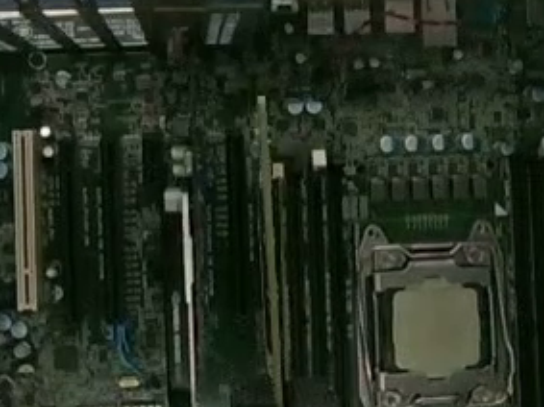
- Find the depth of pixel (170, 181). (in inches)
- about 14.7 inches
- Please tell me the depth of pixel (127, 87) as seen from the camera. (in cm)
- about 37.1 centimeters
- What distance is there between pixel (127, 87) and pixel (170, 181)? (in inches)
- about 2.0 inches
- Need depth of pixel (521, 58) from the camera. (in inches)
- about 15.4 inches
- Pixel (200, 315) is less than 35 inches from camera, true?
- yes
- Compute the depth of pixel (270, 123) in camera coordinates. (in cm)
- about 37.8 centimeters
